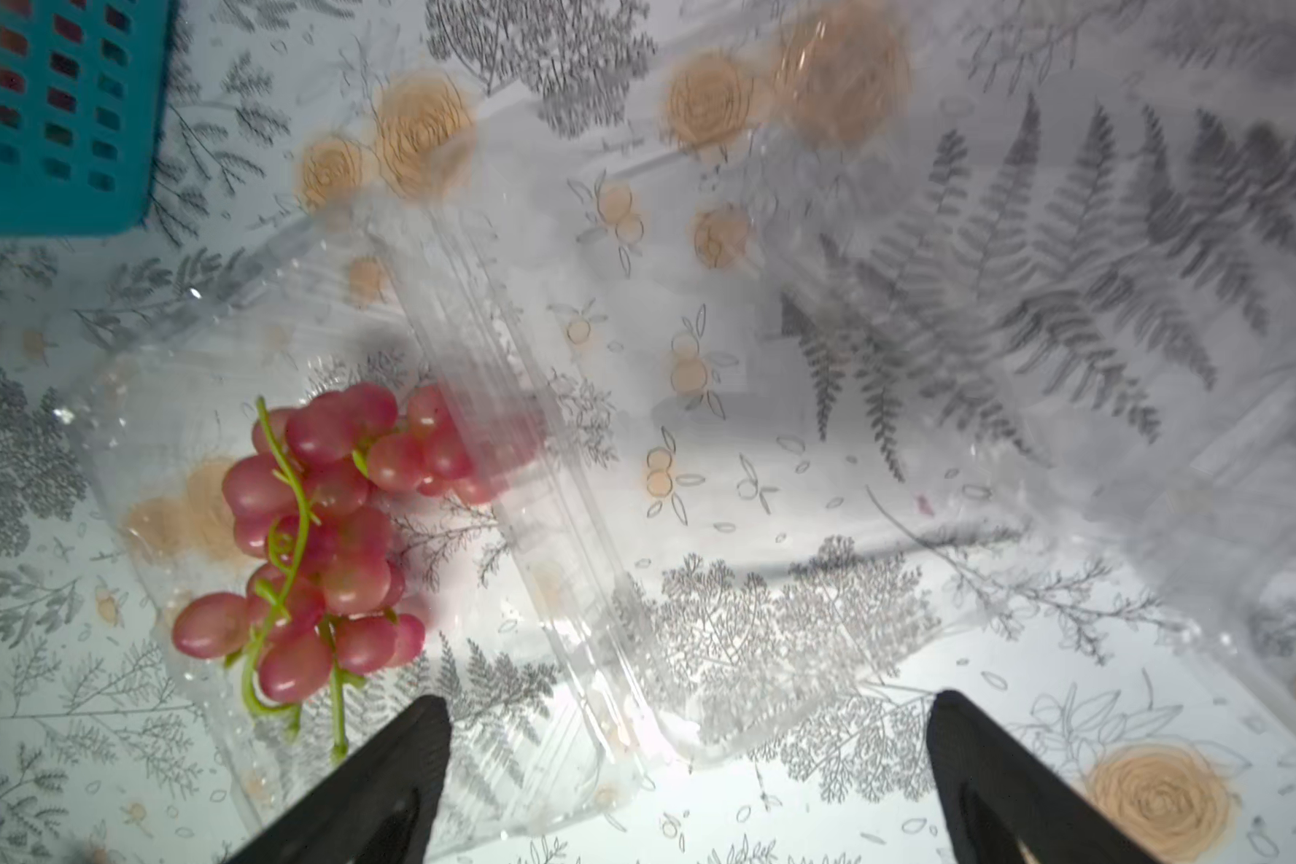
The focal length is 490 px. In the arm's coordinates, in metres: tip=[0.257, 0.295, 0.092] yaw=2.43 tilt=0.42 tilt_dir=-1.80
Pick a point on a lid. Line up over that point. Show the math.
Lid: at (809, 469)
Going straight down, the gripper lands at: (732, 571)
Error right in the image ≈ 0.026 m
Error up in the image ≈ 0.036 m
Image right, in the arm's axes = (cos(yaw), sin(yaw)) = (cos(2.43), sin(2.43)) = (-0.757, 0.653)
Image up, in the arm's axes = (-sin(yaw), cos(yaw)) = (-0.653, -0.757)
Move = error right × image right + error up × image up = 0.026 × (-0.757, 0.653) + 0.036 × (-0.653, -0.757) = (-0.043, -0.010) m
Goal = tip + move = (0.257, 0.295) + (-0.043, -0.010) = (0.214, 0.285) m
Distance to move = √((-0.043)² + (-0.010)²) = 0.044 m
Lined up before the move (within 0.02 m)? 0.044 ≥ 0.02, so no
